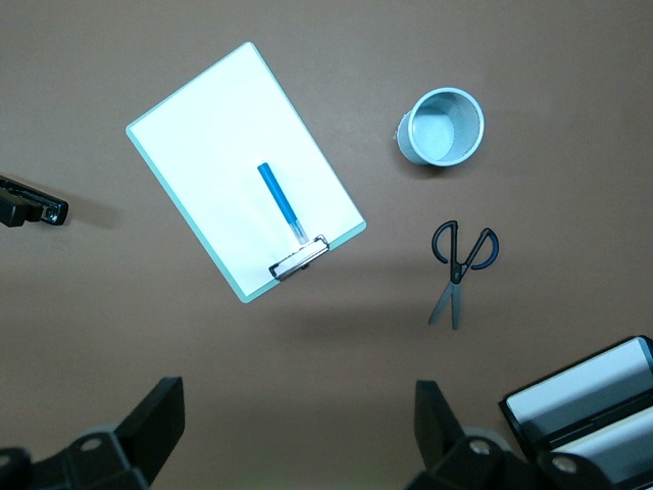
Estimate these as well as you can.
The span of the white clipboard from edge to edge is 223 millimetres.
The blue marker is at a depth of 559 millimetres.
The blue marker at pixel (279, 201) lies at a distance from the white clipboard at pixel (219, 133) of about 131 millimetres.
